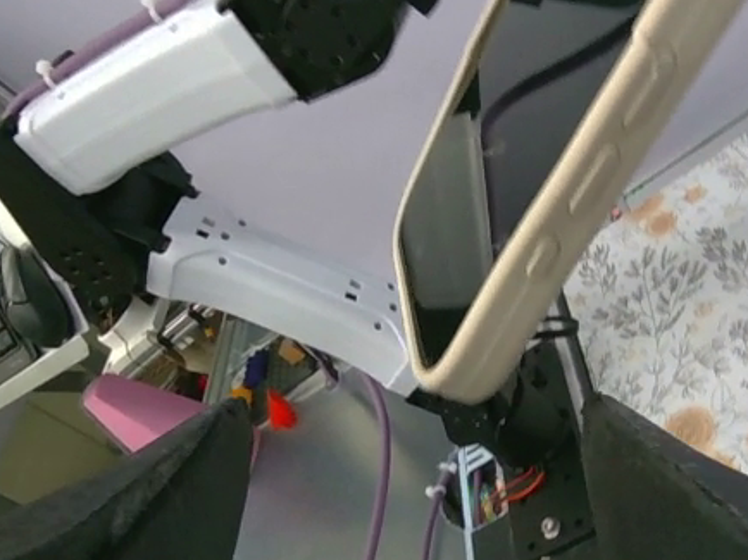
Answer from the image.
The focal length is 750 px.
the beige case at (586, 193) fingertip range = 6.2 centimetres
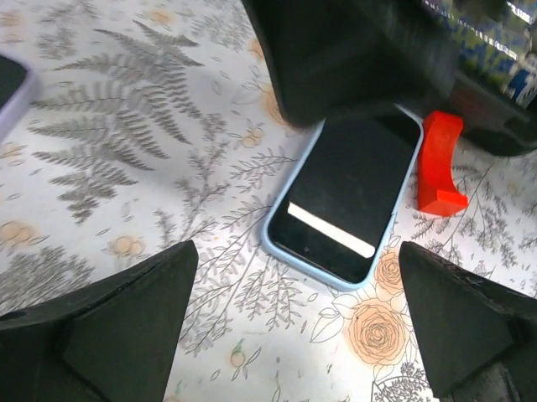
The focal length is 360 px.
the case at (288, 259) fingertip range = 7.4 centimetres
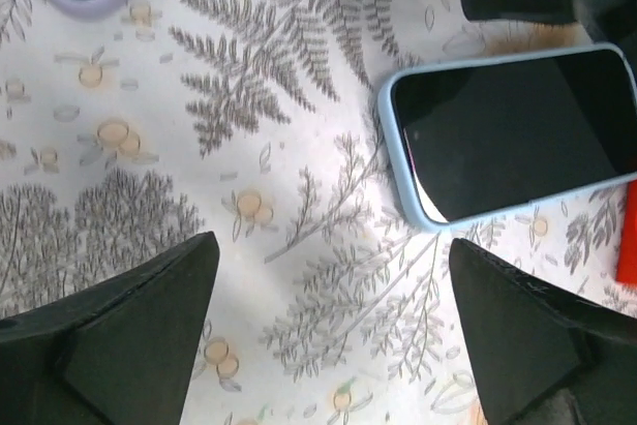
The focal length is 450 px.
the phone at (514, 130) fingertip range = 12.3 centimetres
